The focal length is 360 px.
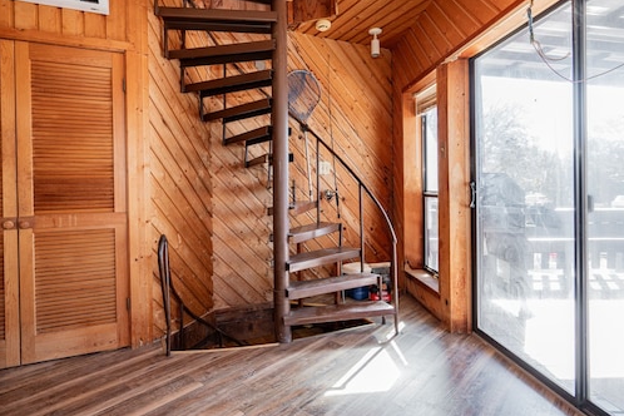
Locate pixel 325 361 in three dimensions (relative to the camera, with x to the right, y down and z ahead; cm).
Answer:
(8, 107, 258)

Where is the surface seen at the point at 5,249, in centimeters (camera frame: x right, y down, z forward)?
(-208, 28, 228)

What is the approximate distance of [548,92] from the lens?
88.9 inches

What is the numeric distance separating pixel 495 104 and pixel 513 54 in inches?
14.3

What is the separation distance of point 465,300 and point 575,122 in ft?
5.33

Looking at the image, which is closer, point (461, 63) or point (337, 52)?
point (461, 63)

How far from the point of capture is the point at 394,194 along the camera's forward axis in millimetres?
4244

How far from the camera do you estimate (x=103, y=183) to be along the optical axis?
8.24ft

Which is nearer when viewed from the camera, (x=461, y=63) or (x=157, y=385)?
(x=157, y=385)

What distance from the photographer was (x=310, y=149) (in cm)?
379

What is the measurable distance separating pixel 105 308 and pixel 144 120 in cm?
144

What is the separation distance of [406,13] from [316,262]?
2.43 metres

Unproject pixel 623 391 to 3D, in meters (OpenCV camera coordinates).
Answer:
(1.52, 0.89, 1.93)

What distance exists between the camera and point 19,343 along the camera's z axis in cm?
236

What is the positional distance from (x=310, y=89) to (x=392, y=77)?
1129 millimetres

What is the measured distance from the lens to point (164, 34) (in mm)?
2645

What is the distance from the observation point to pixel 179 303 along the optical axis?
291cm

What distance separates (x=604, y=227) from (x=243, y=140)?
261 cm

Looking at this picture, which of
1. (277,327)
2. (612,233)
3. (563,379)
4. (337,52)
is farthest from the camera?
(337,52)

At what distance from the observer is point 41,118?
7.61ft

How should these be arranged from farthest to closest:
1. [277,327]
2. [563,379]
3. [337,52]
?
[337,52] → [277,327] → [563,379]

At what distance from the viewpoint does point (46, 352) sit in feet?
7.97

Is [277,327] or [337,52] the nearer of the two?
[277,327]
